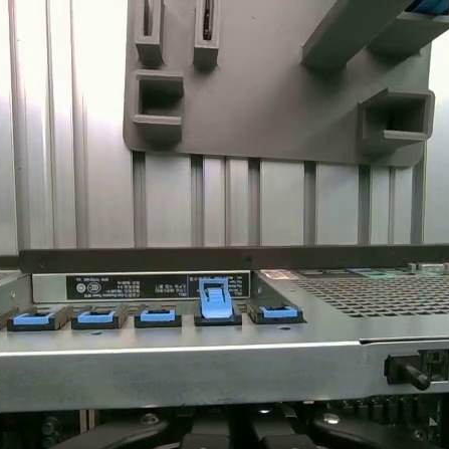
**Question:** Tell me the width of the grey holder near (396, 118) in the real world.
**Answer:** 4.6 cm.

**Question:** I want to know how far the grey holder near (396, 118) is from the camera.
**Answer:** 25.7 cm.

